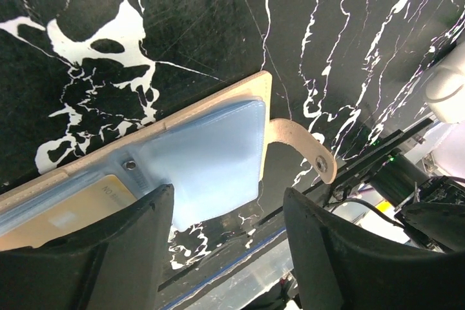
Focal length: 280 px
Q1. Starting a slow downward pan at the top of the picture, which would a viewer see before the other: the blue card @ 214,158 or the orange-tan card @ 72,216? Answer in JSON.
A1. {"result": "the blue card"}

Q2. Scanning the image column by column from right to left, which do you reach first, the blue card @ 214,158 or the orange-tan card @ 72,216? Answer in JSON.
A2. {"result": "the blue card"}

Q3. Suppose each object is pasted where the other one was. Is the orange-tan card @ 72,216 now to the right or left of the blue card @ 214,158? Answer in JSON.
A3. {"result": "right"}

